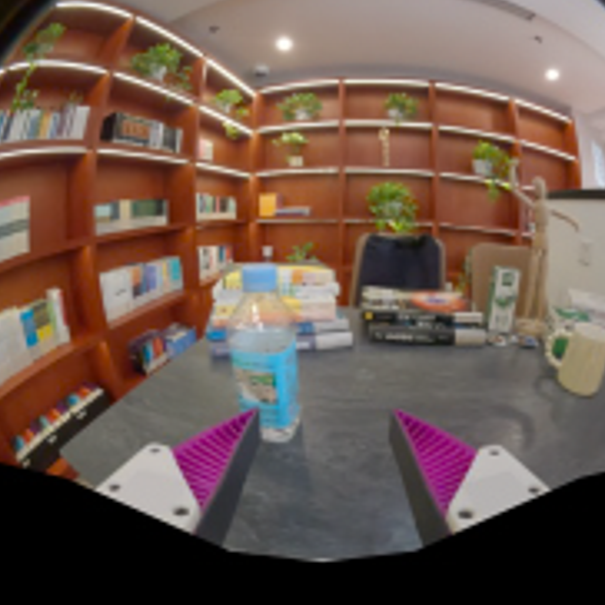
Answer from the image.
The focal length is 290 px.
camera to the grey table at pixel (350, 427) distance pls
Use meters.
Somewhere near 0.310 m.
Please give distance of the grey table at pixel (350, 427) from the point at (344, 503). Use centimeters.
11.0 cm or so.
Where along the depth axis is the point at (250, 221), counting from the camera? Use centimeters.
255.3 cm from the camera.
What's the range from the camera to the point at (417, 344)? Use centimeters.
Its depth is about 49.9 cm.
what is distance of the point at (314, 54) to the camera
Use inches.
Somewhere near 67.3 in.
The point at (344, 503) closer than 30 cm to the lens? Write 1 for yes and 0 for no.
1
